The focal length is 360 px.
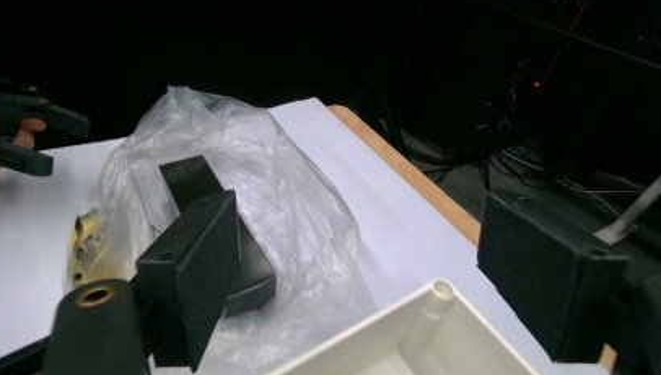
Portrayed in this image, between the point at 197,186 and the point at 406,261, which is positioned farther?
the point at 406,261

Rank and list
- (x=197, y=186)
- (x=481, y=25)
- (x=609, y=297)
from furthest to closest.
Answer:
1. (x=481, y=25)
2. (x=197, y=186)
3. (x=609, y=297)

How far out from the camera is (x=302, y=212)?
1.291 ft

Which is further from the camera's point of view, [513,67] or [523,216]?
[513,67]

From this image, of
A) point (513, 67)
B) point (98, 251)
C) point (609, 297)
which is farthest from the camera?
point (513, 67)

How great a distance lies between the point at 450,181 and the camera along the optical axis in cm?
163.6

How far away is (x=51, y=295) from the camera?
31.5cm

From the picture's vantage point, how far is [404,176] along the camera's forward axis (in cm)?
53.4

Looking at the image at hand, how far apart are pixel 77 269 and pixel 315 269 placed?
0.200 metres

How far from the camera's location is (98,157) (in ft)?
1.496

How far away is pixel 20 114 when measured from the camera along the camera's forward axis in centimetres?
34.7

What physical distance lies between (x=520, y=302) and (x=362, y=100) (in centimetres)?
155.3

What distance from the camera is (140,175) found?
0.408m

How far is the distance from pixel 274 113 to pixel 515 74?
151.8 centimetres

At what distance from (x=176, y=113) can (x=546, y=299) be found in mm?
394

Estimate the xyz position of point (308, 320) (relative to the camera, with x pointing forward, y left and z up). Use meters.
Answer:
(0.292, 0.018, -0.109)

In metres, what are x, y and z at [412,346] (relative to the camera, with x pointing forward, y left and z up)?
(0.311, -0.072, -0.140)

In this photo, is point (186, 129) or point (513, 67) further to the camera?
point (513, 67)

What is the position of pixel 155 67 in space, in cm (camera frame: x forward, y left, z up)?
(105.0, 52.4, 35.9)

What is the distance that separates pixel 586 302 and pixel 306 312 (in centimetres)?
24.8

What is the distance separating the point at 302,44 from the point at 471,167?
1.007m

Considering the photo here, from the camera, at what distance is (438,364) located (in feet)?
0.997

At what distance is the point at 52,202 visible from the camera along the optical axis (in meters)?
0.392
